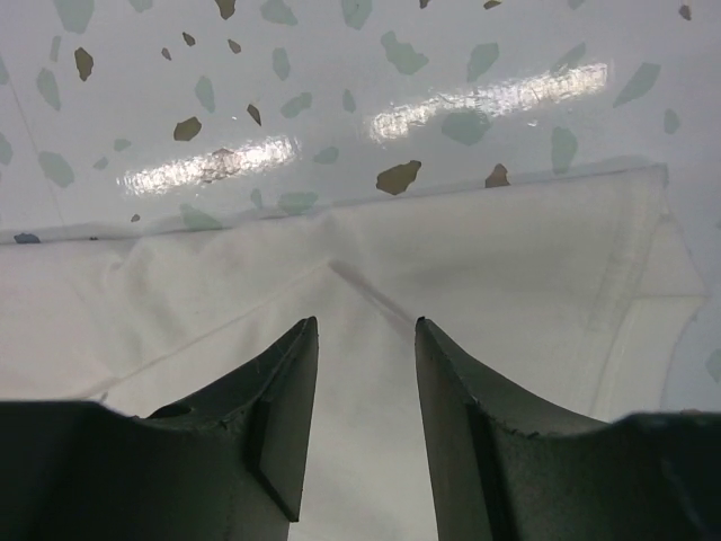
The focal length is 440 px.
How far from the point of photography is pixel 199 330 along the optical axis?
8.43 inches

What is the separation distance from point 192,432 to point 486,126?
156 millimetres

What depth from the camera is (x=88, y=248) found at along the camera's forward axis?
20.8 centimetres

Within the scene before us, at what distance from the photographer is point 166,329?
0.713ft

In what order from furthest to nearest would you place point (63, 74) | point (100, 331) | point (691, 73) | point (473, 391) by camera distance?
1. point (100, 331)
2. point (63, 74)
3. point (691, 73)
4. point (473, 391)

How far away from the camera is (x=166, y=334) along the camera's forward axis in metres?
0.218

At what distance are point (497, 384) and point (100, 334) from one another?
211 millimetres

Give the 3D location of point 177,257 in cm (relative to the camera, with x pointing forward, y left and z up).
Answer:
(20.4, 8.9, 0.9)

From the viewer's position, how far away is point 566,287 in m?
0.182

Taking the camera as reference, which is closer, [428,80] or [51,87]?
[428,80]

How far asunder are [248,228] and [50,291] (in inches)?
4.48

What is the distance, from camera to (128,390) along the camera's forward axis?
0.232 meters

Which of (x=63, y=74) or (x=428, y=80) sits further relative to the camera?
(x=63, y=74)

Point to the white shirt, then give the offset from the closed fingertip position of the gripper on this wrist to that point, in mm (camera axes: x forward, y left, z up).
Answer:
(507, 282), offset (36, -59, 16)

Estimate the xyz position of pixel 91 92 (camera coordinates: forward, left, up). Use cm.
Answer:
(19.0, 12.0, 8.0)

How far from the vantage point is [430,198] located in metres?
0.180

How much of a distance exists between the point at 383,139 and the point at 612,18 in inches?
3.54

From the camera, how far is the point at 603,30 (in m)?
0.155
